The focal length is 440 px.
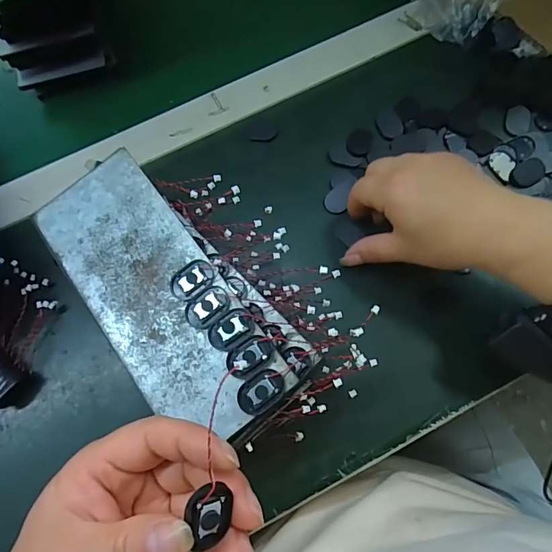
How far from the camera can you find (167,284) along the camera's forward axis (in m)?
0.274

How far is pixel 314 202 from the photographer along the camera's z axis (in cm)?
36.4

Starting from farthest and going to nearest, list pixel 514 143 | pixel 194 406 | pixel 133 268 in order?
1. pixel 514 143
2. pixel 133 268
3. pixel 194 406

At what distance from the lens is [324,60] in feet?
1.324

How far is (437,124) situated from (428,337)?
187 mm

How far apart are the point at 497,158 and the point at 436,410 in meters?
0.211

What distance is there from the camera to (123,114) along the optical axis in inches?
17.86

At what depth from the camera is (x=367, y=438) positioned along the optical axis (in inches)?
12.09

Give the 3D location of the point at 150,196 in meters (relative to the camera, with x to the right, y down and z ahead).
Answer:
(-0.083, -0.053, 0.290)

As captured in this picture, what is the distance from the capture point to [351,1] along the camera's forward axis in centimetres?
52.6

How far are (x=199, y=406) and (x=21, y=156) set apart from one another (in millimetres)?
336

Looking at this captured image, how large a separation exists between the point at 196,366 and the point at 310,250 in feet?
0.460

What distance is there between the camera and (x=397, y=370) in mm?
325

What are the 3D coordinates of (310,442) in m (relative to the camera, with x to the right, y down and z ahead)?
(0.024, 0.116, 0.304)

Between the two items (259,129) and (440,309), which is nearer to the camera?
(440,309)

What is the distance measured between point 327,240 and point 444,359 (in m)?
0.127

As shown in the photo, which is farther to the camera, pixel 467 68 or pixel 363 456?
pixel 467 68

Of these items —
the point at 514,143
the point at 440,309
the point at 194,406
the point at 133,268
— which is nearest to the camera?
the point at 194,406

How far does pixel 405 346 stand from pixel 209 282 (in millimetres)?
159

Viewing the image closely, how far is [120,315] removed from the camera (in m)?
0.274

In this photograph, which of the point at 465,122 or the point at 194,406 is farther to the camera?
the point at 465,122

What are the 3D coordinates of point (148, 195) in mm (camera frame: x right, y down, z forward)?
(-84, -53, 290)

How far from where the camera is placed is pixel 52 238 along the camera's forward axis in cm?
29.2
